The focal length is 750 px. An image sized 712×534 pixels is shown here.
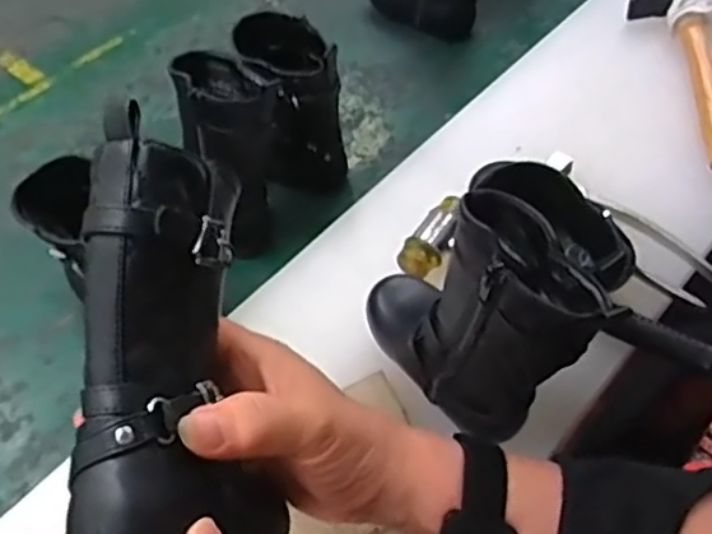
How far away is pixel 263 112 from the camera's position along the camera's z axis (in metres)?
0.56

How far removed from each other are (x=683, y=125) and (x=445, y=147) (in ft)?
0.67

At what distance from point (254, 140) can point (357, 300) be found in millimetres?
144

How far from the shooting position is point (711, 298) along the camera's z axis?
68.0 cm

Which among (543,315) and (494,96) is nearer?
(543,315)

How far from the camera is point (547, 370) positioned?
388mm

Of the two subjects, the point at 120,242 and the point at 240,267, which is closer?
the point at 120,242

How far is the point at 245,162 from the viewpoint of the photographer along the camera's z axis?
1.907 feet

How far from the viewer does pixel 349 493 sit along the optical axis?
33.6 cm

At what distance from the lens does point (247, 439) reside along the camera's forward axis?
29.3 centimetres

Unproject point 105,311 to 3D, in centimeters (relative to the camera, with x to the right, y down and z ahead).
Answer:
(-9.4, 1.7, 28.6)

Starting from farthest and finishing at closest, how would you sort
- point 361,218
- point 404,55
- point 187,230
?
point 404,55
point 361,218
point 187,230

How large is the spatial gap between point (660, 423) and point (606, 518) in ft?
1.35

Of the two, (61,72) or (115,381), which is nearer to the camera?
(115,381)

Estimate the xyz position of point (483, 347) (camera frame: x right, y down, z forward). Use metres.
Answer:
(0.069, 0.043, 0.403)

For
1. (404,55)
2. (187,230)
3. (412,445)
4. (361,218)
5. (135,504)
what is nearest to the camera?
(135,504)

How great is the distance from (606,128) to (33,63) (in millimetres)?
635

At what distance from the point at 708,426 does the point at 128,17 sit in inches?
30.80

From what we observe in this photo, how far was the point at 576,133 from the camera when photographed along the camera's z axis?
627mm

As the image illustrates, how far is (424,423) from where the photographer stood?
48.3 centimetres

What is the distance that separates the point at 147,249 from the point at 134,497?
89mm

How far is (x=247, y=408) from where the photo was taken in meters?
0.30

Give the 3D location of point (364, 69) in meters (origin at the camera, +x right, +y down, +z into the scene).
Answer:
(0.010, -0.217, 0.823)
